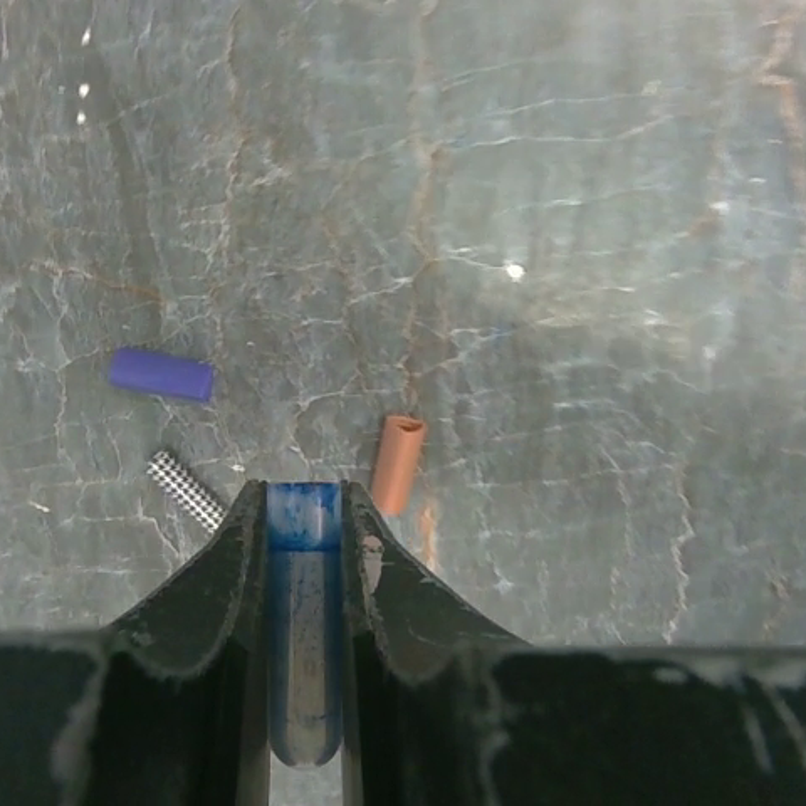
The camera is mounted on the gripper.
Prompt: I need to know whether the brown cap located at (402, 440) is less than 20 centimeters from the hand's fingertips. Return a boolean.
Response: true

